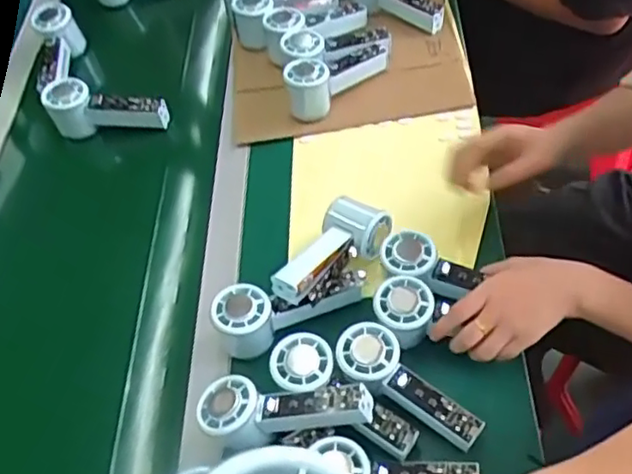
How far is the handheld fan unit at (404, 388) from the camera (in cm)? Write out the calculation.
Endpoints: (340, 336), (484, 429)
Physical size ≈ 15.9 cm
Size in pixels = √((484 − 340)² + (429 − 336)²) = 171 px
Focal length ≈ 630 px
Distance from the camera = focal length × physical size ÷ size in pixels = 630 × 15.9 ÷ 171 = 58.6 cm
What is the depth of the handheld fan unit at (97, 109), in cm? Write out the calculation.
Endpoints: (47, 113), (164, 100)
Physical size ≈ 15.5 cm
Size in pixels = √((164 − 47)² + (113 − 100)²) = 118 px
Distance from the camera = focal length × physical size ÷ size in pixels = 630 × 15.5 ÷ 118 = 82.8 cm
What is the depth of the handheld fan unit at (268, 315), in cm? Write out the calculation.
Endpoints: (219, 335), (364, 272)
Physical size ≈ 16.3 cm
Size in pixels = √((364 − 219)² + (335 − 272)²) = 158 px
Distance from the camera = focal length × physical size ÷ size in pixels = 630 × 16.3 ÷ 158 = 65.0 cm
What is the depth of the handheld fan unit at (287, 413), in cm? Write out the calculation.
Endpoints: (196, 413), (372, 413)
Physical size ≈ 15.8 cm
Size in pixels = 372 − 196 = 176 px
Distance from the camera = focal length × physical size ÷ size in pixels = 630 × 15.8 ÷ 176 = 56.6 cm
